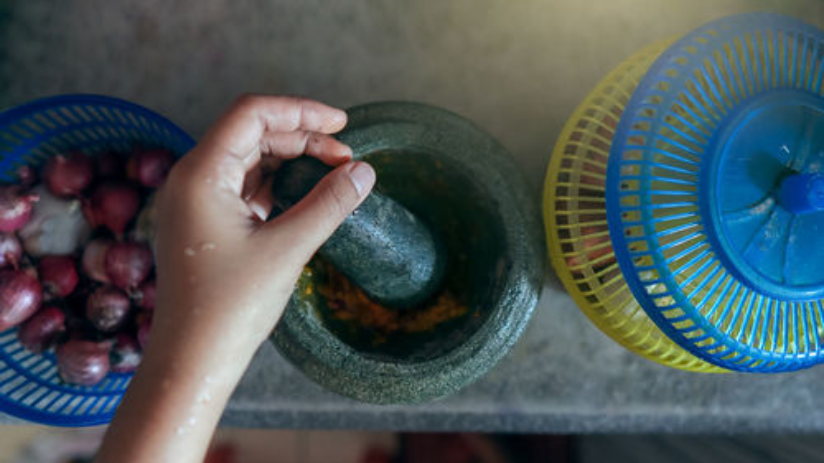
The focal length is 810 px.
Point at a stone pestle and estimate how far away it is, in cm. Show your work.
Pixel: (371, 241)
Endpoints: (279, 168), (435, 290)
Size in the image = √((435 − 279)² + (290 − 168)²) = 198 px
Real size ≈ 11.6 cm
Depth = focal length × real size / size in the image = 810 × 11.6 / 198 = 47.5 cm
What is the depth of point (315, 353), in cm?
46.4
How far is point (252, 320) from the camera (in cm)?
42.4
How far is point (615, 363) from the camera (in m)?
0.580
